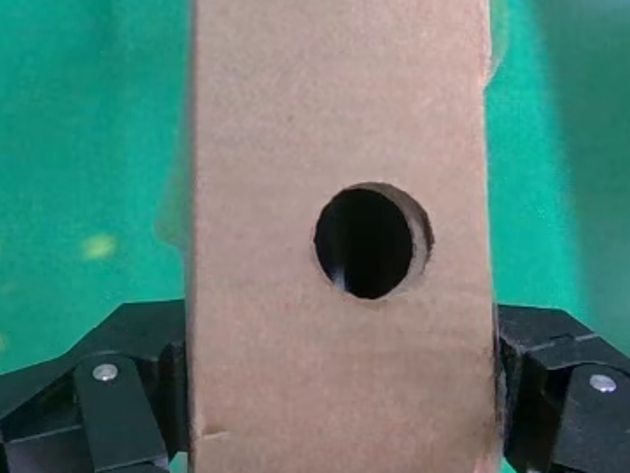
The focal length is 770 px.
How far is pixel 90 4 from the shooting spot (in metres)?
0.58

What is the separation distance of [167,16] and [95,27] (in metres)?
0.06

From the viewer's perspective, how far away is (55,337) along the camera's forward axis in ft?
1.65

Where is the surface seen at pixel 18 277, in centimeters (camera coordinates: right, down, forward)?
(-20.1, 2.8, 50.8)

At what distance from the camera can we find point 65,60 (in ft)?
1.84

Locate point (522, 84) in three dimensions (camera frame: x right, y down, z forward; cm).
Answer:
(16.8, -12.3, 63.2)

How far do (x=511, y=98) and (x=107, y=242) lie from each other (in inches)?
13.37

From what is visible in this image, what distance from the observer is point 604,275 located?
60.0 cm

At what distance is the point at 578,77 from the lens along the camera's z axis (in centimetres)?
64.5

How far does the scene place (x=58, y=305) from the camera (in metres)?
0.51

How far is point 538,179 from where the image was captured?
611 mm

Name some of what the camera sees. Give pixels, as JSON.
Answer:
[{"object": "box", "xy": [335, 90]}]

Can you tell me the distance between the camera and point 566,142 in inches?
24.65
